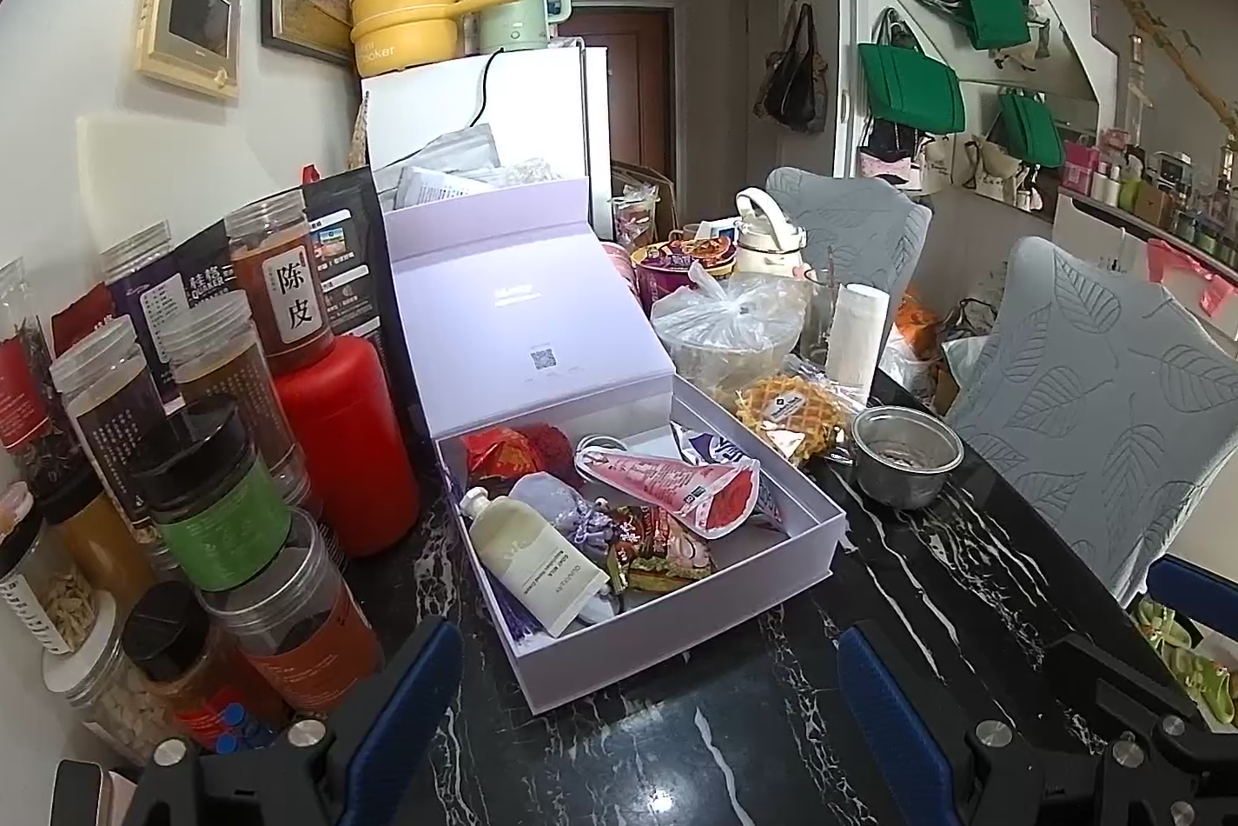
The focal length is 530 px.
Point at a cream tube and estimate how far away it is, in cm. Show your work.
Position in the image: (524, 552)
Edges: (464, 498), (582, 608)
Span in the image = √((582 - 464)² + (608 - 498)²) = 161 px
Real span ≈ 10.2 cm
Depth = focal length × real span / span in the image = 530 × 10.2 / 161 = 33.6 cm
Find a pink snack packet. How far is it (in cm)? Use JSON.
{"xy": [712, 496], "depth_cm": 35.7}
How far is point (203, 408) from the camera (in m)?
0.20
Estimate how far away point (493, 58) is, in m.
0.79
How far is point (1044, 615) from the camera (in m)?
0.31
